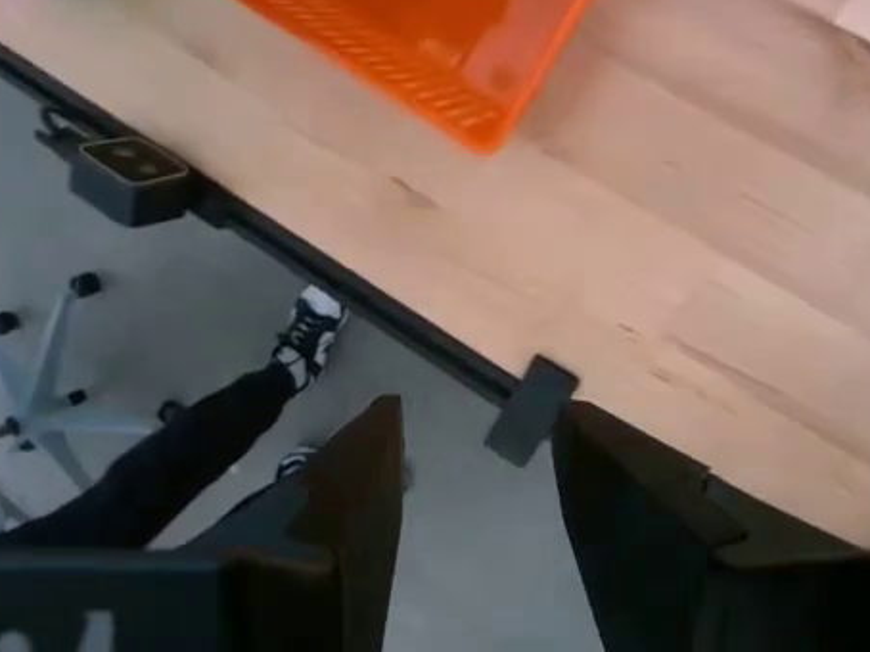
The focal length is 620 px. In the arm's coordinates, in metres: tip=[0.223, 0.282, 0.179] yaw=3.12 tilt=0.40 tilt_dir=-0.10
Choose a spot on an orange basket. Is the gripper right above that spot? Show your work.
Orange basket: at (451, 29)
Going straight down, the gripper lands at: (617, 224)
Error right in the picture: about -0.080 m
Error up in the picture: about 0.083 m
Picture right, in the arm's axes = (cos(yaw), sin(yaw)) = (cos(3.12), sin(3.12)) = (-1.000, 0.022)
Picture up, in the arm's axes = (-sin(yaw), cos(yaw)) = (-0.022, -1.000)
Move = error right * picture right + error up * picture up = -0.080 * (-1.000, 0.022) + 0.083 * (-0.022, -1.000) = (0.078, -0.085) m
New position = tip + move = (0.223, 0.282) + (0.078, -0.085) = (0.301, 0.197) m
Distance to move = sqrt(0.078^2 + (-0.085)^2) = 0.115 m
Lined up (within 0.02 m)? 0.115 >= 0.02, so no
